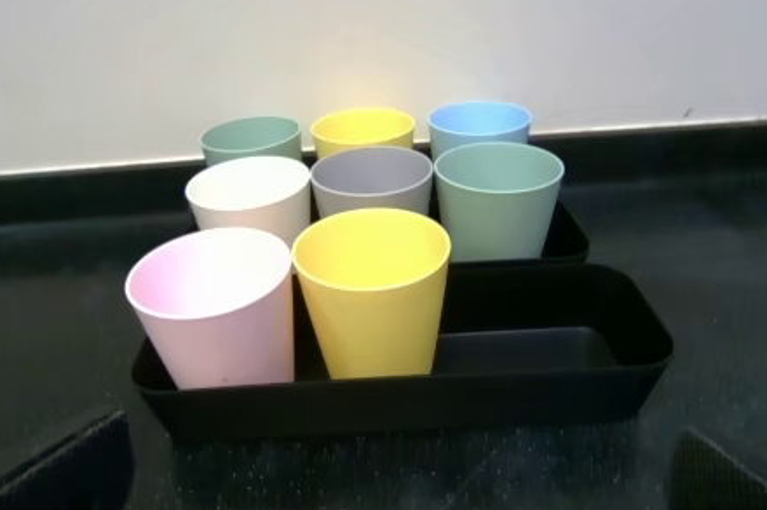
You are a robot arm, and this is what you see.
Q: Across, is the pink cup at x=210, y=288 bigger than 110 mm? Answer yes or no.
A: No.
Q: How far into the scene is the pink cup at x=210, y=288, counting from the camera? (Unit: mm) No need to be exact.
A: 294
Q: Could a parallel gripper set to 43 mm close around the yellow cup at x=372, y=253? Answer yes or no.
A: No.
